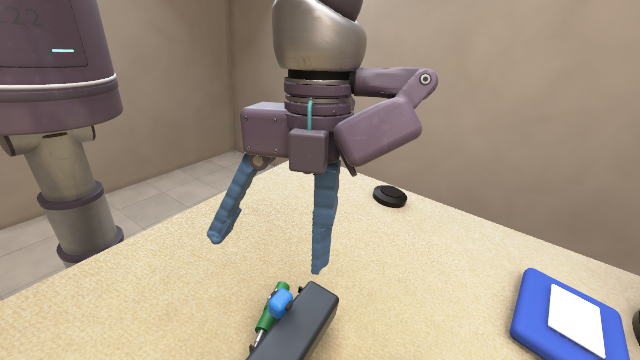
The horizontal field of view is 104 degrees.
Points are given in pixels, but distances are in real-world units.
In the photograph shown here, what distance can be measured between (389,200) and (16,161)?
6.586ft

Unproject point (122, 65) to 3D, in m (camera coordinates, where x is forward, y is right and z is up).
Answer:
(1.662, -1.301, 0.754)

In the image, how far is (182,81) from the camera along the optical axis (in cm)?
203.6

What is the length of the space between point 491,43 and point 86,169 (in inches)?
72.06

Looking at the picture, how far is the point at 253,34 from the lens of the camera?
6.985ft

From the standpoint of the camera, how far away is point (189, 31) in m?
1.948

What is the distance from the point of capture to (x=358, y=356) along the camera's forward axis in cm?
39.8

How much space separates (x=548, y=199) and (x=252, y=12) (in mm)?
2478

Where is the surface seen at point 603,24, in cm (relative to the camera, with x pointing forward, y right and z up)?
(115.3, 129.5, 71.0)

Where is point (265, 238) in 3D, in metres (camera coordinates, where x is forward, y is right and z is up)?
(0.600, -0.130, -0.139)

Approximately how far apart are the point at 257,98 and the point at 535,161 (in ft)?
7.027

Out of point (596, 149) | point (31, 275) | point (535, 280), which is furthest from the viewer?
point (596, 149)

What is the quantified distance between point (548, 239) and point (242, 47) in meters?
2.695

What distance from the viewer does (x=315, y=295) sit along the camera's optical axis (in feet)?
1.306

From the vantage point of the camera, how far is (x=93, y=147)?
5.518 ft

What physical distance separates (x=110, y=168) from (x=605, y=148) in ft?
9.887

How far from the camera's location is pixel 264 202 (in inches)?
28.56

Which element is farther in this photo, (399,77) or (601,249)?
(601,249)

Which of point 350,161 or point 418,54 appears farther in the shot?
point 418,54

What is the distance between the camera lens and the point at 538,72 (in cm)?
132.0

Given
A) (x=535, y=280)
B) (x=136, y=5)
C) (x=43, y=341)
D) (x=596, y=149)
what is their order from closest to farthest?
1. (x=43, y=341)
2. (x=535, y=280)
3. (x=596, y=149)
4. (x=136, y=5)

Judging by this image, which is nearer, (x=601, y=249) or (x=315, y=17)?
(x=315, y=17)

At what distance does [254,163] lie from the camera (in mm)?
264
